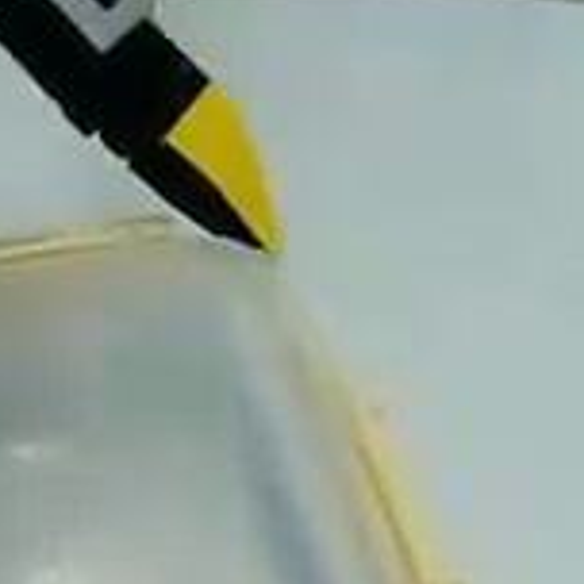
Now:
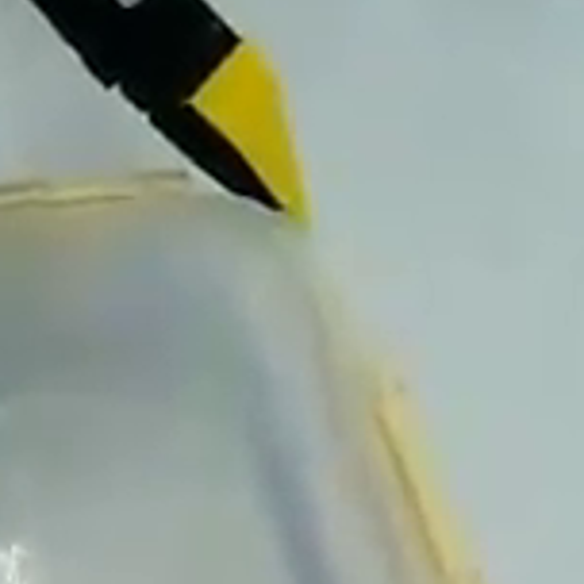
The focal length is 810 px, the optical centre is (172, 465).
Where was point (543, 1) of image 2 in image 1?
[541, 19]
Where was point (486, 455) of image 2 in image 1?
[527, 453]
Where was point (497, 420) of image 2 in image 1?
[535, 421]
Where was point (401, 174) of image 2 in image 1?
[427, 196]
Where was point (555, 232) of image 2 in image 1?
[575, 242]
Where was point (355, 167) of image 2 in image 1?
[383, 192]
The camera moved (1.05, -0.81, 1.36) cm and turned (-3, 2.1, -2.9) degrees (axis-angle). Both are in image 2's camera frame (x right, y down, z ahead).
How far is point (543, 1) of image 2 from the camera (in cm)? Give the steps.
Same point in image 1: (541, 19)
Lens distortion: too large to triangulate
Estimated depth ~ 46.9 cm
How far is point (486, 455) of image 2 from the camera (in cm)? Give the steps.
Same point in image 1: (527, 453)
Lens distortion: too large to triangulate
Estimated depth ~ 23.7 cm
